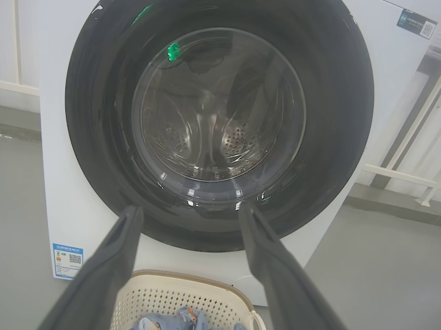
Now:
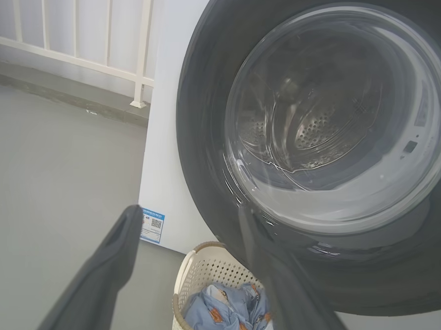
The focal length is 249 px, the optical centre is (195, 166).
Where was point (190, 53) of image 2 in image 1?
[75, 67]
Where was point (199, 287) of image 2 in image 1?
[133, 321]
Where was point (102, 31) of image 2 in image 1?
[10, 47]
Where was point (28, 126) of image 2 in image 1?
out of view
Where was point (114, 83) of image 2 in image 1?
[31, 102]
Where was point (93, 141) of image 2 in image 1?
[6, 170]
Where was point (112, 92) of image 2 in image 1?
[30, 113]
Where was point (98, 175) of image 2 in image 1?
[10, 209]
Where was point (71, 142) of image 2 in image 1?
out of view
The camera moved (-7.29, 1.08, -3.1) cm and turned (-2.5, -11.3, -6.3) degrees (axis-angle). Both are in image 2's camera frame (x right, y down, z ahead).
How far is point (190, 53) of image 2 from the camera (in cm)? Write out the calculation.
Same point in image 1: (75, 67)
Lens distortion: small
Without the rotation = (75, 67) rotated by (2.5, 11.3, 6.3) degrees = (140, 52)
Disparity in x = 140 - 190 = -50 px
Pixels from centre = 140 - 195 = -55 px
Depth = (focal length * move right - pixels from centre * move ahead) / disparity = (249 * (-7.29) - (-55) * (-3.1)) / (-50) = (-1815.21 - 170.5) / (-50) = -1985.71 / (-50) = 39.7 cm
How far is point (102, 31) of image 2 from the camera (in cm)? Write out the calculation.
Same point in image 1: (10, 47)
Lens distortion: too large to triangulate
Depth: about 120.0 cm
